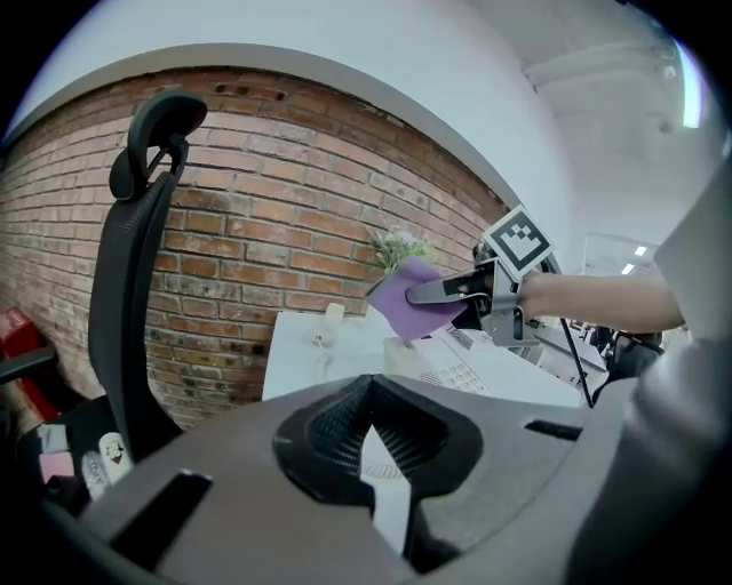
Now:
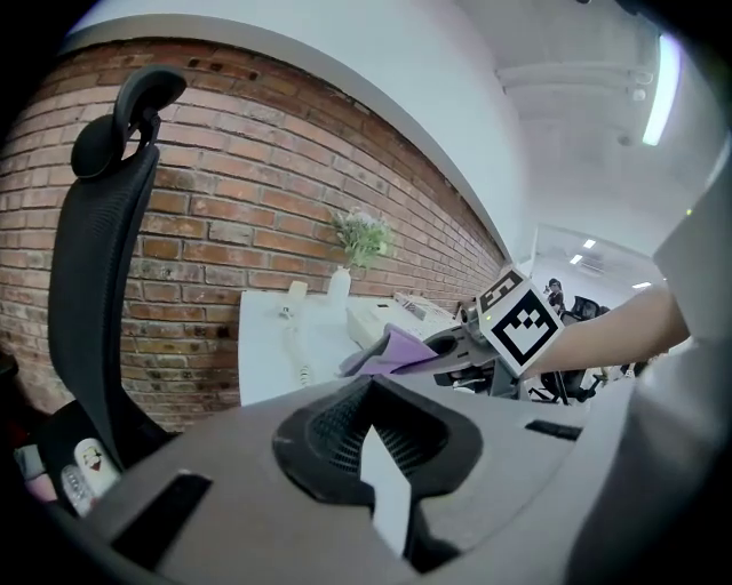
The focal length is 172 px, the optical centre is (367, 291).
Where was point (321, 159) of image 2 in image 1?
[358, 177]
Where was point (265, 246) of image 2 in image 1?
[303, 267]
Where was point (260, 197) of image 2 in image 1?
[296, 218]
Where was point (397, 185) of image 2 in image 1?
[439, 199]
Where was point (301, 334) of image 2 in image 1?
[333, 365]
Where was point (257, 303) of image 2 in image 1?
[292, 326]
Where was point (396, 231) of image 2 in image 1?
[440, 249]
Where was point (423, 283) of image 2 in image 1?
hidden
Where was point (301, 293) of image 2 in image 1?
[338, 315]
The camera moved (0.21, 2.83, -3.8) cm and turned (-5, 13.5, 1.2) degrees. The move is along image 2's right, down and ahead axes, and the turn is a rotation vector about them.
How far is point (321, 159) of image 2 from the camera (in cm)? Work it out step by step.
Same point in image 1: (358, 177)
Lens distortion: too large to triangulate
Estimated depth ≈ 45.1 cm
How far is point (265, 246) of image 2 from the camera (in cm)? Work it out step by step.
Same point in image 1: (303, 267)
Lens distortion: too large to triangulate
Estimated depth ≈ 45.0 cm
